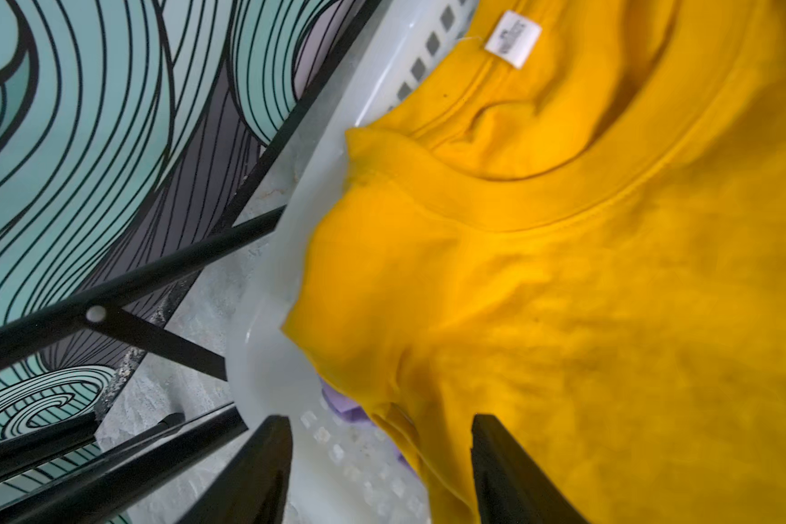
Prompt: How far should I advance the hand so its fingertips are level with the mustard yellow t-shirt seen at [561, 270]?
A. 7.9 centimetres
B. 4.8 centimetres
Response: B

Prompt: Determine the lateral and vertical displacement of the end effector required to align it with the mustard yellow t-shirt in the tool frame.
A. right 7.5 centimetres, down 2.5 centimetres
B. left 7.5 centimetres, down 2.5 centimetres
C. right 7.5 centimetres, up 2.5 centimetres
D. left 7.5 centimetres, up 2.5 centimetres
Response: C

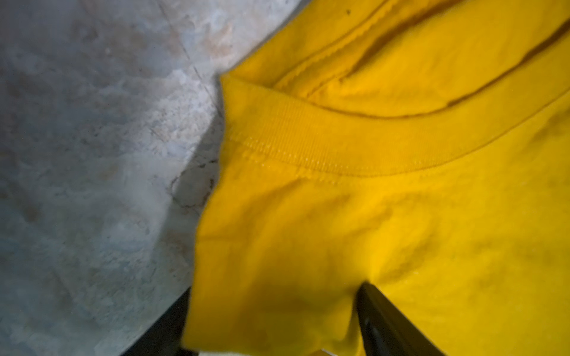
Prompt: How far should I advance the hand so its fingertips are level with the mustard yellow t-shirt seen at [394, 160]?
Response: 1.2 centimetres

Prompt: Determine the lateral and vertical displacement of the end effector required to align it with the mustard yellow t-shirt in the tool frame.
A. left 4.5 centimetres, down 5.8 centimetres
B. right 4.5 centimetres, up 5.8 centimetres
C. left 4.5 centimetres, up 5.8 centimetres
D. right 4.5 centimetres, down 5.8 centimetres
Response: B

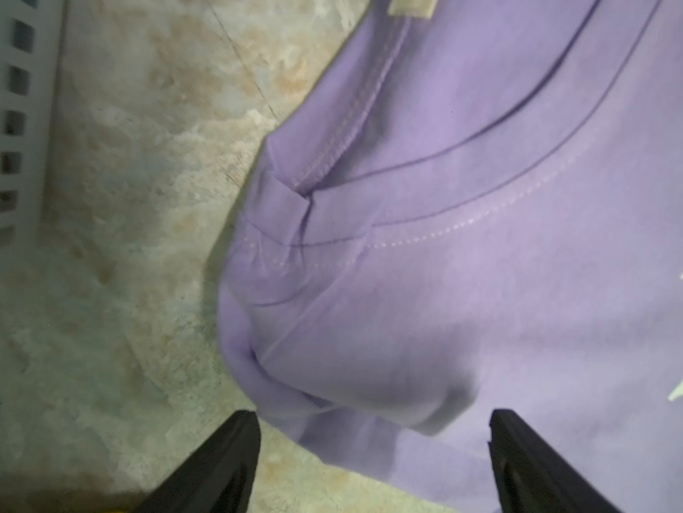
Prompt: How far should I advance the hand so its fingertips are level with the lilac shirt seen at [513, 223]?
A. 6.1 centimetres
B. 3.3 centimetres
Response: B

Prompt: Determine the lateral and vertical displacement of the end effector required to align it with the lilac shirt in the tool frame.
A. left 4.9 centimetres, up 5.2 centimetres
B. right 4.9 centimetres, up 5.2 centimetres
C. right 4.9 centimetres, down 5.2 centimetres
D. left 4.9 centimetres, down 5.2 centimetres
Response: B

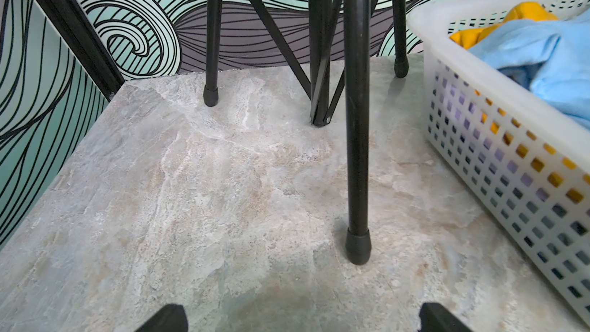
Prompt: How far should I advance the hand so its fingertips are level with the white basket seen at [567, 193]?
A. 4.4 centimetres
B. 2.6 centimetres
Response: A

Prompt: Determine the lateral and vertical displacement of the end effector required to align it with the white basket in the tool frame.
A. left 13.5 centimetres, up 2.4 centimetres
B. right 13.5 centimetres, down 2.4 centimetres
C. right 13.5 centimetres, up 2.4 centimetres
D. left 13.5 centimetres, down 2.4 centimetres
Response: C

